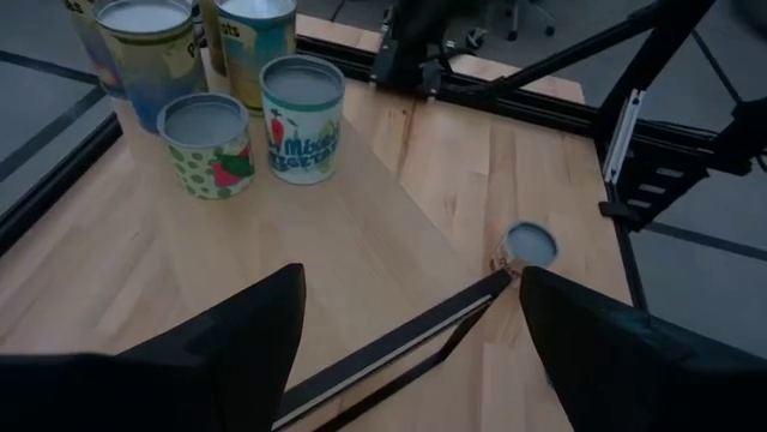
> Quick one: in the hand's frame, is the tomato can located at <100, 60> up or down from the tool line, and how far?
7.2 centimetres up.
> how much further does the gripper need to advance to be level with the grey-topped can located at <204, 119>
20.4 centimetres.
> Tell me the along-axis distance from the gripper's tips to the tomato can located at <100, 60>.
27.0 centimetres.
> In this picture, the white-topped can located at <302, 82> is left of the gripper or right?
Left.
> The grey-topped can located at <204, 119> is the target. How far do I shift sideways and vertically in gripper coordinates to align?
14.9 centimetres to the left; 2.7 centimetres up.
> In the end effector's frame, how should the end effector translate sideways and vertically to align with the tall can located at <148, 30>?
18.2 centimetres to the left; 8.9 centimetres up.
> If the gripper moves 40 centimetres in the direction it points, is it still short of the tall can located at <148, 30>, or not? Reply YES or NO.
NO.
